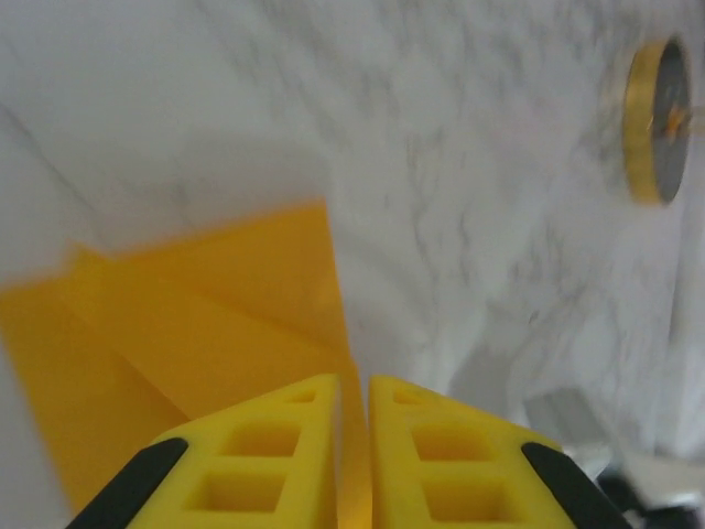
[INFO] nearer to lens (pixel (422, 441) / the paper at (198, 320)): Pixel (422, 441).
[INFO] spatial distance the paper at (198, 320) to pixel (546, 105): 25cm.
[INFO] deeper of pixel (162, 202) and pixel (392, 471): Pixel (162, 202).
[INFO] distance between pixel (96, 387) and pixel (162, 202): 5cm.
[INFO] depth reading for pixel (636, 99): 36cm.
